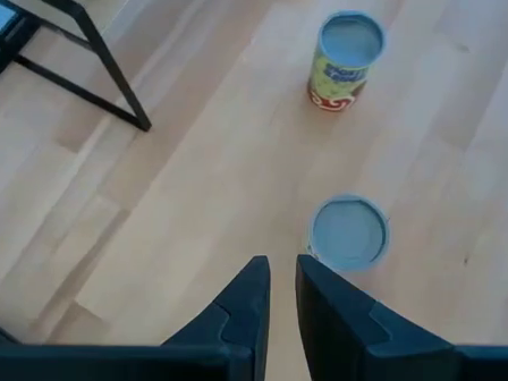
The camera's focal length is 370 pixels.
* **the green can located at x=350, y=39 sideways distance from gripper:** Right: 92 millimetres.
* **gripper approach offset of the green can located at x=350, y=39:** 292 millimetres.
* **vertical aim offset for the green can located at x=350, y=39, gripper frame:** Up: 88 millimetres.
